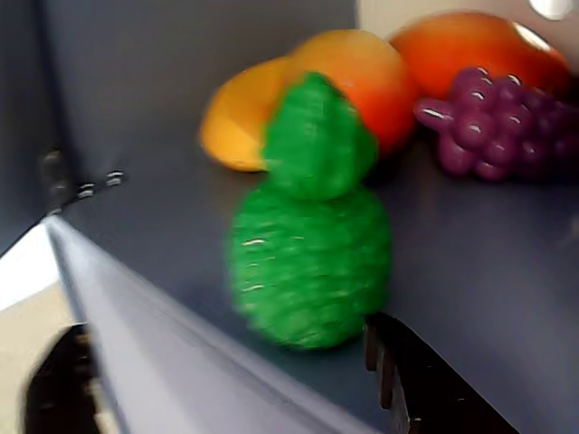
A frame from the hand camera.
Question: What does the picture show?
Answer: Several colourful toy-like fruits sit on a dark blue-grey surface, with black gripper parts at the bottom edge.

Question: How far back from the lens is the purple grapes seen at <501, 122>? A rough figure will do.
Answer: Close to 25cm.

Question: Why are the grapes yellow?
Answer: The grapes are not yellow; they are purple.

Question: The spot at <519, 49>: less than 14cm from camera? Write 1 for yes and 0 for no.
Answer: 0

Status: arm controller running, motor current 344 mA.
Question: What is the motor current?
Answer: 344 mA

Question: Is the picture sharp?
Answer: No, the picture is somewhat blurry, especially toward the edges.

